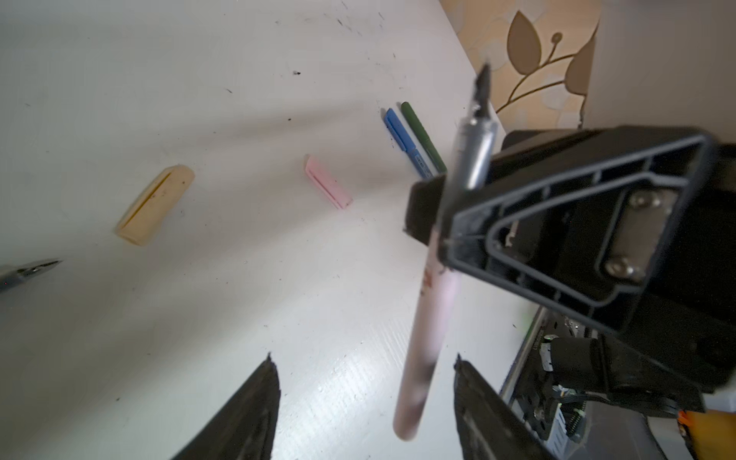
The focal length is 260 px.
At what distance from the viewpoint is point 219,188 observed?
20.3cm

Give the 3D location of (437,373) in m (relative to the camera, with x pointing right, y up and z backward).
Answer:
(0.074, -0.143, -0.272)

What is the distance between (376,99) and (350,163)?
11.1 centimetres

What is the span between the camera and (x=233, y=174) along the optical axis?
212 mm

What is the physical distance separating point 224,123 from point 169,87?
0.044m

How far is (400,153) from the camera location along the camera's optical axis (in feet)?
1.098

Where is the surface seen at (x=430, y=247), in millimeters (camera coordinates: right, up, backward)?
(19, -5, -78)

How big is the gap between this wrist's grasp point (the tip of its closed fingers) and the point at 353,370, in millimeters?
144

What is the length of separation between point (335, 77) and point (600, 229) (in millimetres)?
303

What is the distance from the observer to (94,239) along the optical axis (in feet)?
0.513

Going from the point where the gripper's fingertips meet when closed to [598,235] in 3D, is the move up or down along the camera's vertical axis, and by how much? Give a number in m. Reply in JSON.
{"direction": "up", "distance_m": 0.049}

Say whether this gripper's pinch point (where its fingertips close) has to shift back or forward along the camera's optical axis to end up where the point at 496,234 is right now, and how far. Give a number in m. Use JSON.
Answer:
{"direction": "back", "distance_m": 0.021}

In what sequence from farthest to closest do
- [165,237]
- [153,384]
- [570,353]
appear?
[570,353] > [165,237] > [153,384]

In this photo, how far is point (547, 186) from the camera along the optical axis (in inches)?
2.83

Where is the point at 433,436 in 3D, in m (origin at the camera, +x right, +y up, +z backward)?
(0.063, -0.188, -0.248)

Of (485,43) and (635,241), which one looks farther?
(485,43)

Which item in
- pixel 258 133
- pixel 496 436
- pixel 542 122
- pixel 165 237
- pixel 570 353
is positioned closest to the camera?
pixel 496 436

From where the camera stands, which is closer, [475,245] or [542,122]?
[475,245]

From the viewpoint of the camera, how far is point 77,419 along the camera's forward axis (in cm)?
13.5

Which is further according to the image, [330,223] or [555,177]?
[330,223]

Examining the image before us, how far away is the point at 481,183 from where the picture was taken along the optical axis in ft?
0.240

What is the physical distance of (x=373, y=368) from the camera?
0.234 metres

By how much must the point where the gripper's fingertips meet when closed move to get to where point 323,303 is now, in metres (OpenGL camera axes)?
(-0.038, -0.010, -0.130)

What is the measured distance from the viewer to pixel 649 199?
0.253 feet

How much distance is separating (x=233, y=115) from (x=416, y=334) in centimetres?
23.1

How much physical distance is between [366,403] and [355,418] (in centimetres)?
1.4

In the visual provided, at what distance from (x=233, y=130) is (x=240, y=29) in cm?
11.0
